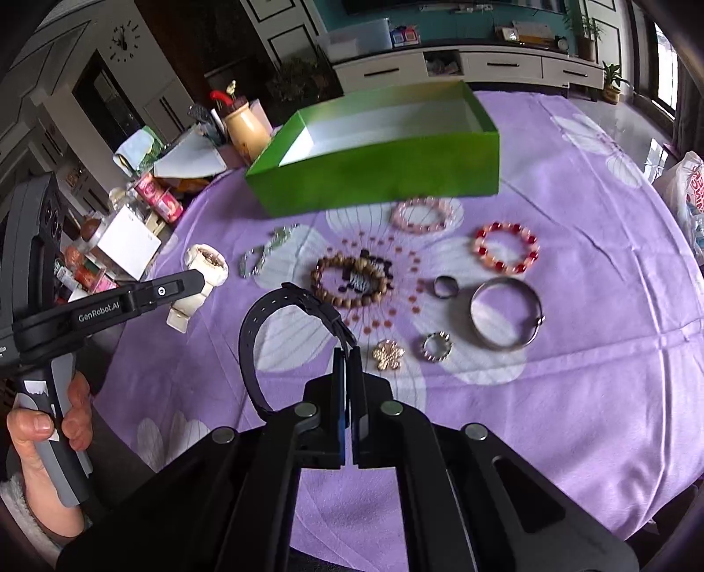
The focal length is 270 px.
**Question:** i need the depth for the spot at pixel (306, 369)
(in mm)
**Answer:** ~205 millimeters

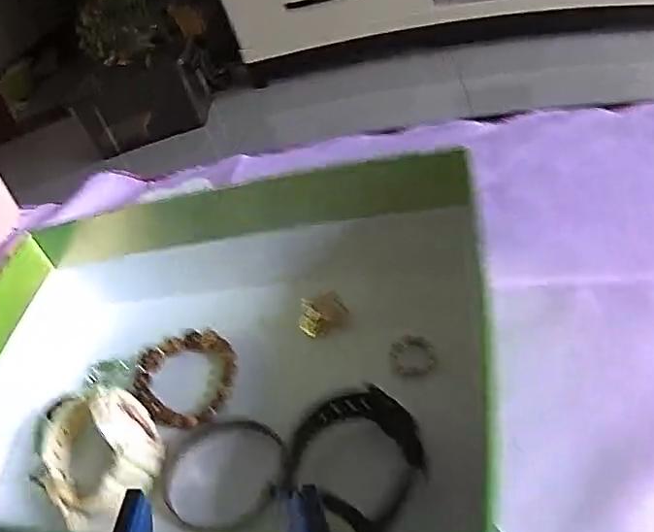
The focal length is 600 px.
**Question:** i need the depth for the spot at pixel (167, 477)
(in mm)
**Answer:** ~264 millimeters

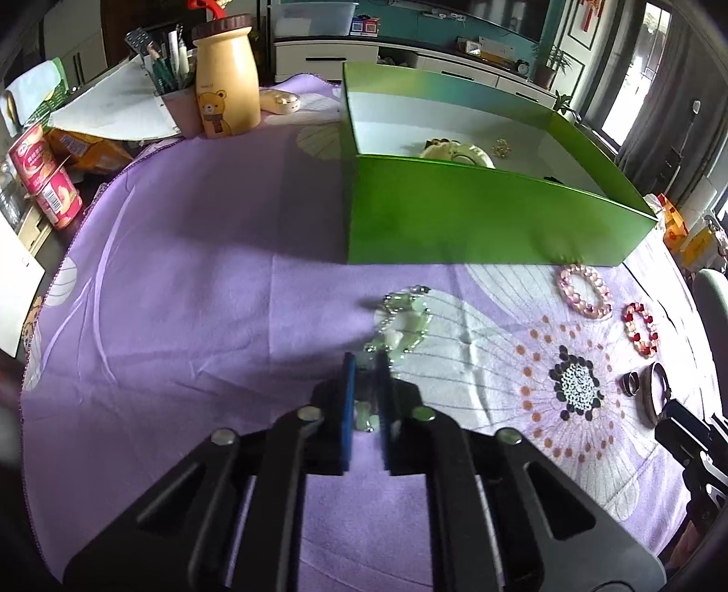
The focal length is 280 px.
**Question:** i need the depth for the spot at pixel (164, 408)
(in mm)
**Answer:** ~103 millimeters

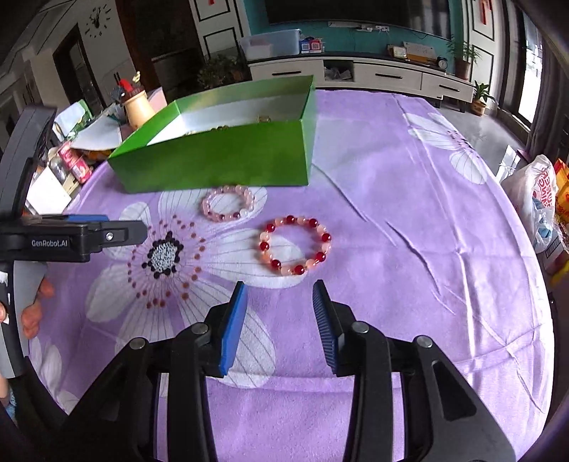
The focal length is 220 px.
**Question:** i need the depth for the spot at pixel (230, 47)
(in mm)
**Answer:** ~1459 millimeters

